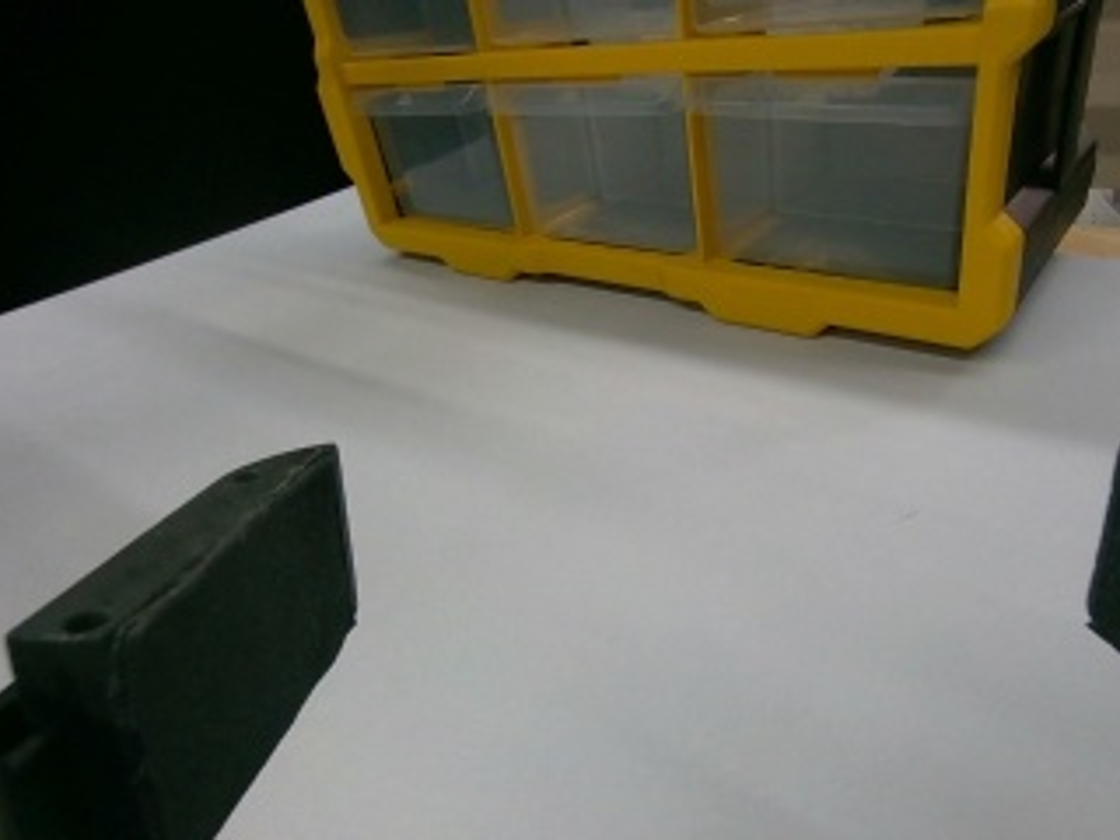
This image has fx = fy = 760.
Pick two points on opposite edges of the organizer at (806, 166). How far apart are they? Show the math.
Real size ~ 40.9 cm
Edges: (351, 173), (1090, 173)
Size in pixels = 1090 - 351 = 739 px
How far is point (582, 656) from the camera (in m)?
0.20
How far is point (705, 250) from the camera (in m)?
0.35
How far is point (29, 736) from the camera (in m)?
0.06
